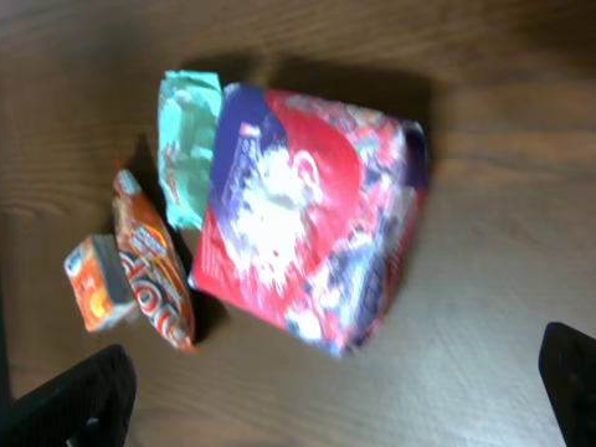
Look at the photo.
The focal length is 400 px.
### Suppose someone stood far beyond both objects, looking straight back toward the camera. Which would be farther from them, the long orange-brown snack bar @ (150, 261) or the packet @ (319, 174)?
the packet

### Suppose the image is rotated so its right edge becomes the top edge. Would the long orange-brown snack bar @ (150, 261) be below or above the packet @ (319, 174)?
below

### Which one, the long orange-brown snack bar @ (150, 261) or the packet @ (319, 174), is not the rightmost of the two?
the long orange-brown snack bar

